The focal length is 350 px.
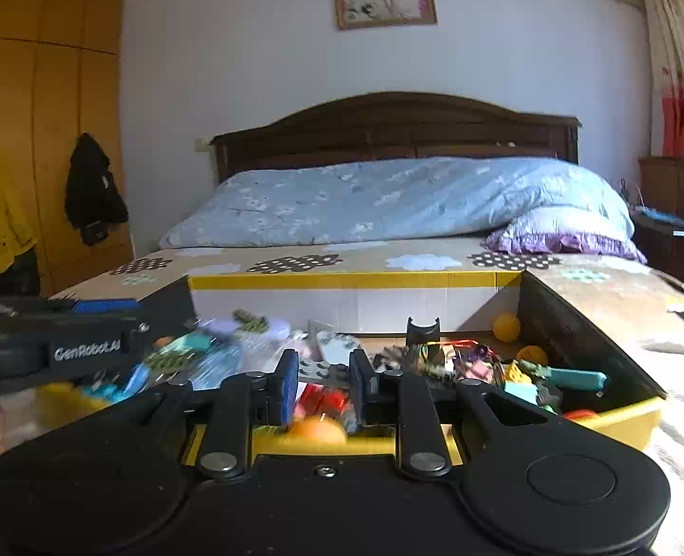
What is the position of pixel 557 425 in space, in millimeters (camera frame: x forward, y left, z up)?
(63, -48, -32)

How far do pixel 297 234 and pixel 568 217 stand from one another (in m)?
0.94

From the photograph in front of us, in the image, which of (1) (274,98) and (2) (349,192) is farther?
(1) (274,98)

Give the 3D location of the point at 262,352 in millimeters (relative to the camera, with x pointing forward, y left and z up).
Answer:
(259, 60, -56)

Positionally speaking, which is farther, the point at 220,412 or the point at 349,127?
the point at 349,127

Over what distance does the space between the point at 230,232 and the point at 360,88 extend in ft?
3.65

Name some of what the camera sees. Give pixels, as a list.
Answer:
- wardrobe (32, 130)
- light grey studded brick (325, 369)

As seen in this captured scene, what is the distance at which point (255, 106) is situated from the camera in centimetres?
192.6

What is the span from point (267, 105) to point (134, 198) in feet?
4.20

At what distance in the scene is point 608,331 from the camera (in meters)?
0.43

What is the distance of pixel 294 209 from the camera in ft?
4.66

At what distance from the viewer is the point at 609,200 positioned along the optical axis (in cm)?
102.2

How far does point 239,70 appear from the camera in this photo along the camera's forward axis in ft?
6.15

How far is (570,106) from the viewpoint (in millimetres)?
1504

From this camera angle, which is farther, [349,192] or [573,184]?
[349,192]

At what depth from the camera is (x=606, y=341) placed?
0.23 m

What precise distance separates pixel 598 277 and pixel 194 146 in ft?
7.51

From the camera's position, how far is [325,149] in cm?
186.8
